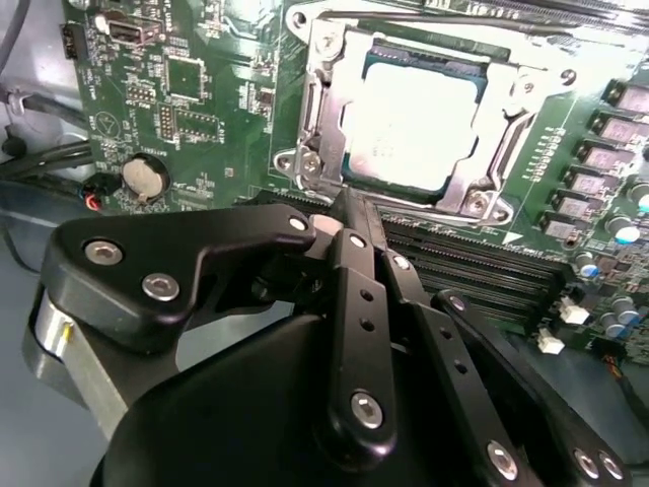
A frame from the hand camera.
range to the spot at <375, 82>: 14.3 centimetres
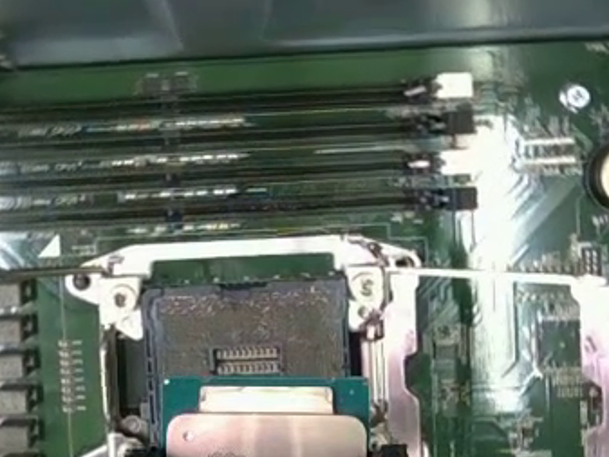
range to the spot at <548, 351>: 22.1 centimetres
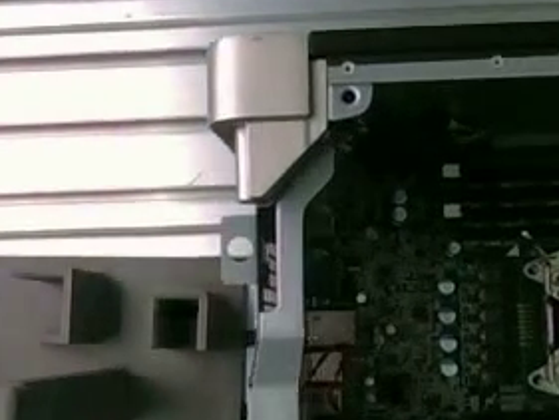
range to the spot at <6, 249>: 45.9 centimetres
